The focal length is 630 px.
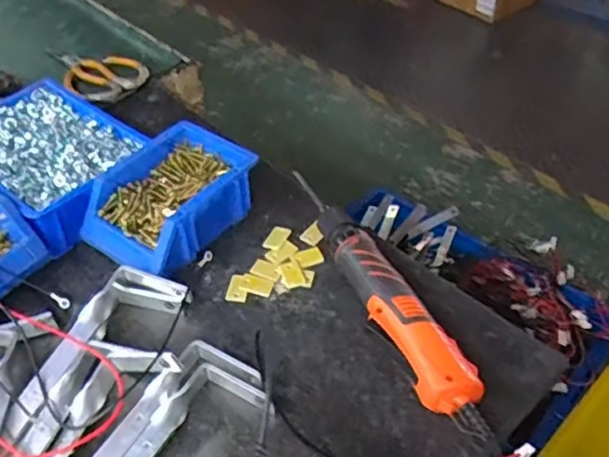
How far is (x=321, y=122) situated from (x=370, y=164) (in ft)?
0.851

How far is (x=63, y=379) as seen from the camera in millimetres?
501

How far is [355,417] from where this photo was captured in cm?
49.1

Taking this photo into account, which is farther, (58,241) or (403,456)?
(58,241)

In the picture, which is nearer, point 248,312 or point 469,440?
point 469,440

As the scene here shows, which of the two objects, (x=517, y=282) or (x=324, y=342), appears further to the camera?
(x=517, y=282)

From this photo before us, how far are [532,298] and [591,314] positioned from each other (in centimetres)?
19.4

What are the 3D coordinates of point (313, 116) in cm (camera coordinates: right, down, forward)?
(3.1, -37.6, 211.7)

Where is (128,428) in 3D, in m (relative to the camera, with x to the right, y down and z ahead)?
(-0.134, 0.151, 0.477)

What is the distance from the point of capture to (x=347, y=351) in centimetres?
53.5

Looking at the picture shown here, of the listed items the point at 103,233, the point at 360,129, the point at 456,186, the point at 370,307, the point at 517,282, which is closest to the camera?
the point at 370,307

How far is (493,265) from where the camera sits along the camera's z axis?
1236mm

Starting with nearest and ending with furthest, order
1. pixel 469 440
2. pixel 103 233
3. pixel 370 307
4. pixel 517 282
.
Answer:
pixel 469 440 → pixel 370 307 → pixel 103 233 → pixel 517 282

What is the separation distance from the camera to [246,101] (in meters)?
2.160

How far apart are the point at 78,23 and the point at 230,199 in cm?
50.1

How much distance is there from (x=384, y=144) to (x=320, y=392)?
1574 mm

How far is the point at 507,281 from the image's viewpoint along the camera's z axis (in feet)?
3.938

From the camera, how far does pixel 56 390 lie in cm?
49.7

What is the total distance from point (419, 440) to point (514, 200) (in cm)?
149.3

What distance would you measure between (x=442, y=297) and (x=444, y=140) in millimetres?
1526

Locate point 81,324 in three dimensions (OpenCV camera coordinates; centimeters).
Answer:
(-18.5, 8.0, 52.4)

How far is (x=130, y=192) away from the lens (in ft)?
2.007

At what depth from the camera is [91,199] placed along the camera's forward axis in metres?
0.605
